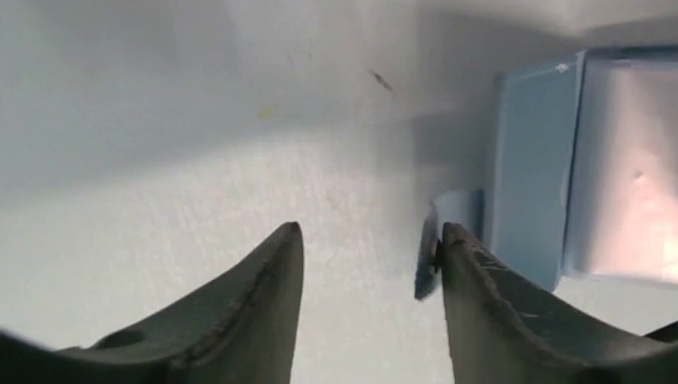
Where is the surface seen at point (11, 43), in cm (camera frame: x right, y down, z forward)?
(-9.3, -4.3, 15.8)

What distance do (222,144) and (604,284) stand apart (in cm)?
20.1

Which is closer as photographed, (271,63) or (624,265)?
(271,63)

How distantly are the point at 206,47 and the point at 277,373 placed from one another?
0.11 metres

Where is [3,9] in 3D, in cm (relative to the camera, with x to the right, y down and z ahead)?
(-9.4, -5.1, 15.5)

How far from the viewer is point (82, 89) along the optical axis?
6.60 inches

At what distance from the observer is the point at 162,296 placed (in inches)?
7.78

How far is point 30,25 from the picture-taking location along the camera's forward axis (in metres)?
0.16

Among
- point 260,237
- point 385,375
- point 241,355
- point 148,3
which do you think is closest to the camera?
point 241,355

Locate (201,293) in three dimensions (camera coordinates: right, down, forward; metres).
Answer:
(-0.024, 0.018, 0.098)

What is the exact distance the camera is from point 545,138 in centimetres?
20.4

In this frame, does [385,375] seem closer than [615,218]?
No

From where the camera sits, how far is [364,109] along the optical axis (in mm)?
196

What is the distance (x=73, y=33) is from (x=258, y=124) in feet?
0.20

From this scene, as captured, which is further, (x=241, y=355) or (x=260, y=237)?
(x=260, y=237)

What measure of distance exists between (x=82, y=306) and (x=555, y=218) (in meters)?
0.18

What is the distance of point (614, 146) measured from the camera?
0.675 feet

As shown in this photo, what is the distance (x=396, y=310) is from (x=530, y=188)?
7.6 centimetres

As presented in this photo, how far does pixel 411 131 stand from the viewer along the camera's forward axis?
204 mm

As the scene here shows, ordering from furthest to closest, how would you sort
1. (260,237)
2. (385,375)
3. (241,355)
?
(385,375), (260,237), (241,355)

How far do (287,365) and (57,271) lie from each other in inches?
3.95

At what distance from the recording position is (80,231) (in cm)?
18.2

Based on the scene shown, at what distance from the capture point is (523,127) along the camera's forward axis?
20.3cm
